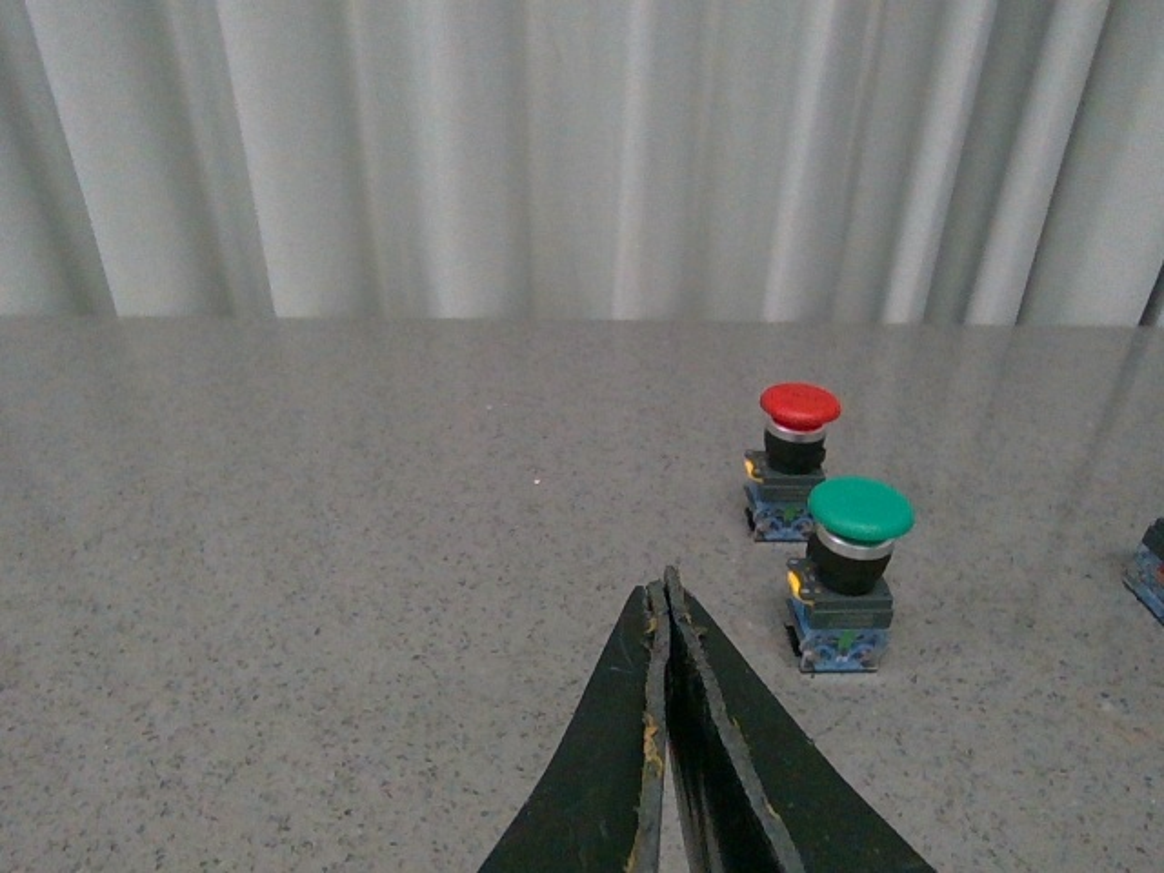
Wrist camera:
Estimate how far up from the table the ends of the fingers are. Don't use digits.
Sixteen centimetres.
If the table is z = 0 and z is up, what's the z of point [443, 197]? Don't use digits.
Eleven centimetres.
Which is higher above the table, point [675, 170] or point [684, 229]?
Point [675, 170].
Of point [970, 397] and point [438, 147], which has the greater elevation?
Point [438, 147].
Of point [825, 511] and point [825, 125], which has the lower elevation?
Point [825, 511].
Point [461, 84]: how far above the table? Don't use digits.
Twenty centimetres.
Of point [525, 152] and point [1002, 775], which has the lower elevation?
Point [1002, 775].
